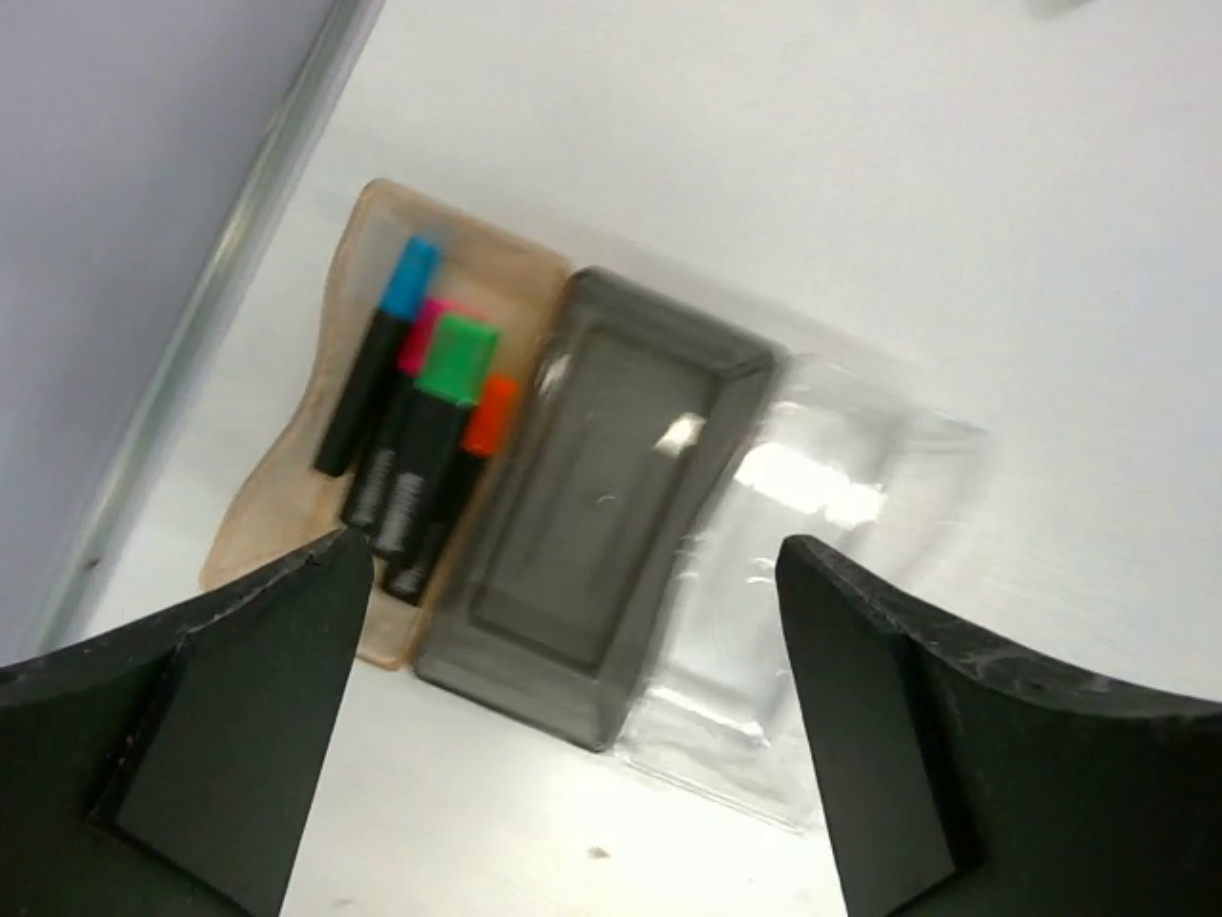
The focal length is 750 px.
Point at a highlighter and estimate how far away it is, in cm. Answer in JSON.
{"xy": [405, 581], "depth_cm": 30.7}
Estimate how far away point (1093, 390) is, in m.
0.332
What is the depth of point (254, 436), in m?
0.334
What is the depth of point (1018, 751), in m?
0.065
